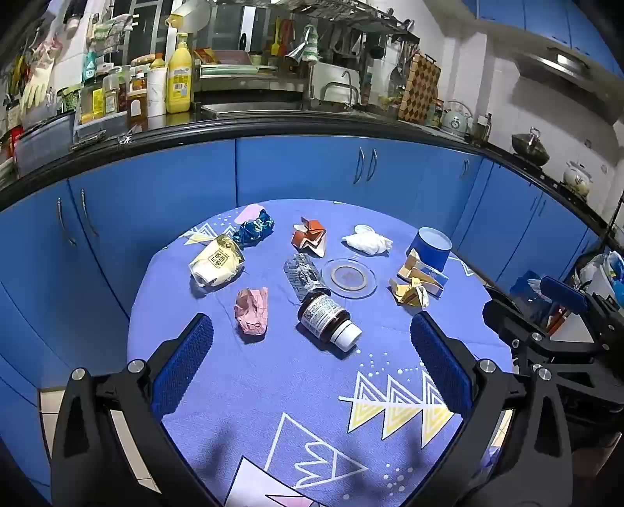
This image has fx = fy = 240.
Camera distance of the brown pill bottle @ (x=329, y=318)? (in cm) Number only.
24.2
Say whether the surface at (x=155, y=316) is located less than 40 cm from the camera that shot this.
yes
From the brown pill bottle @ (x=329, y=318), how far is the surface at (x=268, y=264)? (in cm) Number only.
15.0
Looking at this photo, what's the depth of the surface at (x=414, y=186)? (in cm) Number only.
86.8
